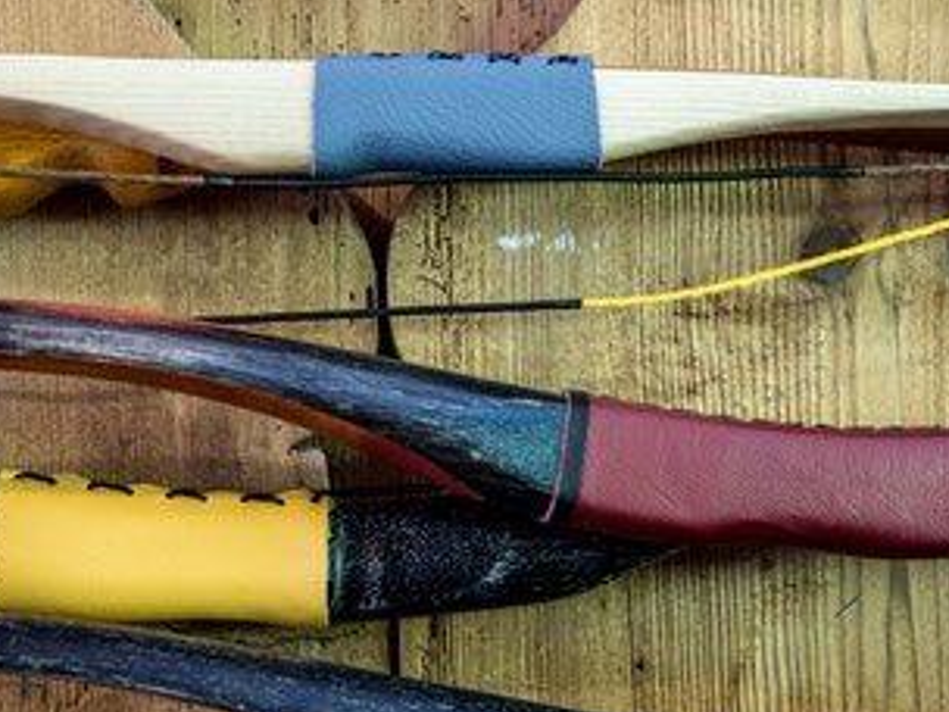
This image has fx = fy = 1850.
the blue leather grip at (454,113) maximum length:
88 mm
